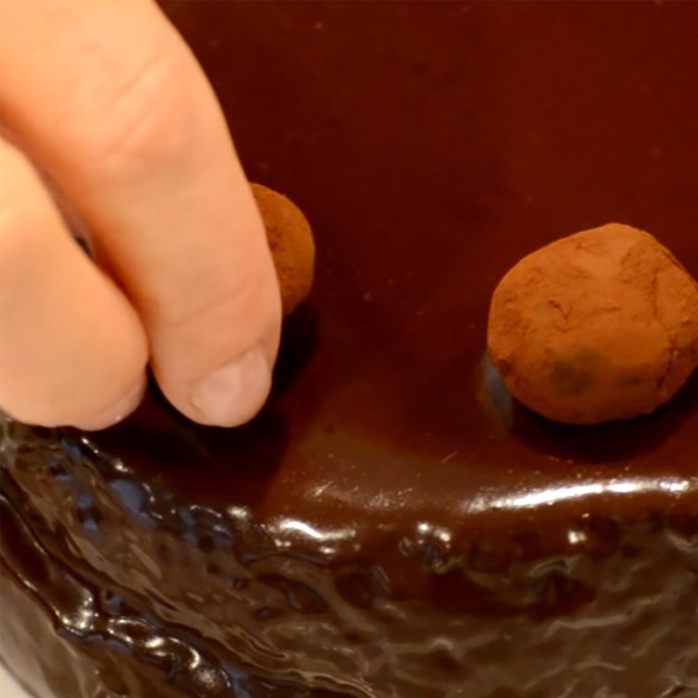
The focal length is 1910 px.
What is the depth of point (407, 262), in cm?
28.3
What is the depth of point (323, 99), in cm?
30.9
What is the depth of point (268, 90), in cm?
31.2
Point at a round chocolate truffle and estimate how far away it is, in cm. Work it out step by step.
Position in the image: (288, 245)
Edge pixels: (272, 189), (302, 299)
Span in the image = √((302 - 272)² + (299 - 189)²) = 114 px
Actual span ≈ 1.6 cm
Distance from the camera = focal length × actual span / span in the image = 1910 × 1.6 / 114 = 26.8 cm
